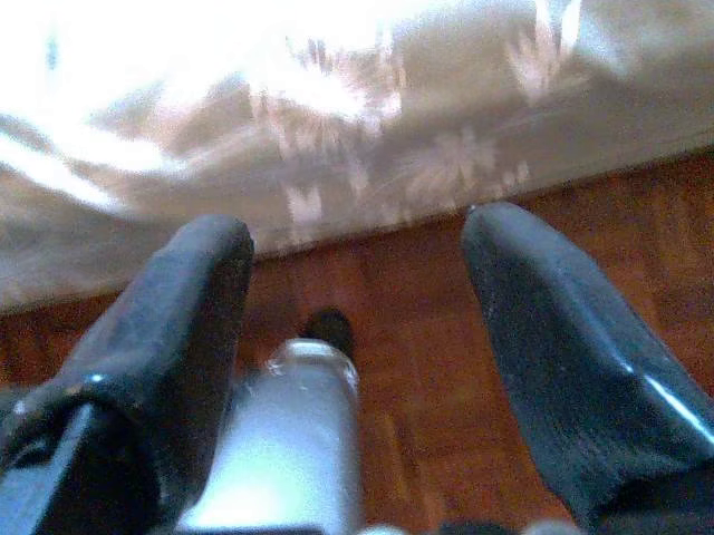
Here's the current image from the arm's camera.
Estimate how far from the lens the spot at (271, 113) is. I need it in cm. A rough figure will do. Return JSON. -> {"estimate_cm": 25}
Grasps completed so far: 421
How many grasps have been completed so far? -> 421 grasps
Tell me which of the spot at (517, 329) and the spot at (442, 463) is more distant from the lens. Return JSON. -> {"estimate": "spot at (442, 463)"}
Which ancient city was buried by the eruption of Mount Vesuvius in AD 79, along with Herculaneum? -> Pompeii
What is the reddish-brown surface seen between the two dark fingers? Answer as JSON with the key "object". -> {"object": "wooden floor"}
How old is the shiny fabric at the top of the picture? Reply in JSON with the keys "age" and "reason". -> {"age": null, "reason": "The photo can't show how old the fabric is."}
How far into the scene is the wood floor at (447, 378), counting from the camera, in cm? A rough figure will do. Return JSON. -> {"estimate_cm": 65}
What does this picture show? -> A blurry close view from a gripper with two dark fingers, facing a shiny patterned fabric that hangs over a reddish-brown wooden floor.
